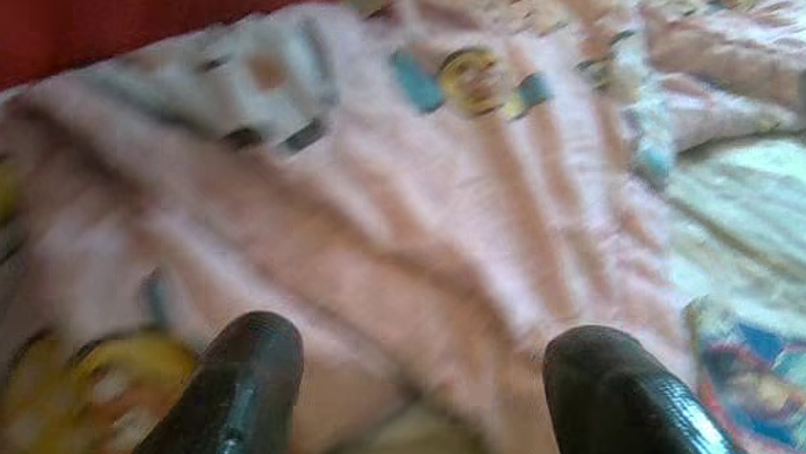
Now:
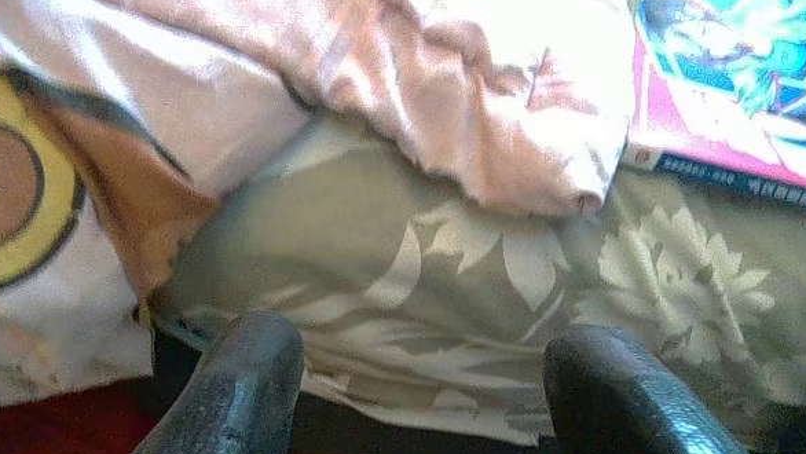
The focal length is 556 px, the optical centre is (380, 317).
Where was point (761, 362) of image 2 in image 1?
out of view
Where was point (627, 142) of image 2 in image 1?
out of view
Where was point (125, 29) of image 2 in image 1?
hidden
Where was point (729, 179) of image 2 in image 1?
out of view
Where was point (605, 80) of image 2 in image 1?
hidden
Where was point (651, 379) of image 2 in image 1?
on the gripper
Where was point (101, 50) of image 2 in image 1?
hidden
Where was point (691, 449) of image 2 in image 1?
on the gripper
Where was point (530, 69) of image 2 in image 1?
hidden
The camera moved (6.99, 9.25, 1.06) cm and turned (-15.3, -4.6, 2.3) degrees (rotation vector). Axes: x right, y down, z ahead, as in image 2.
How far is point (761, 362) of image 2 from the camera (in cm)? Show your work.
Same point in image 1: out of view, so can't triangulate
Depth ≈ 30.2 cm
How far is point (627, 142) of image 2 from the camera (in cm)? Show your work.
Same point in image 1: out of view, so can't triangulate
Depth ≈ 27.0 cm
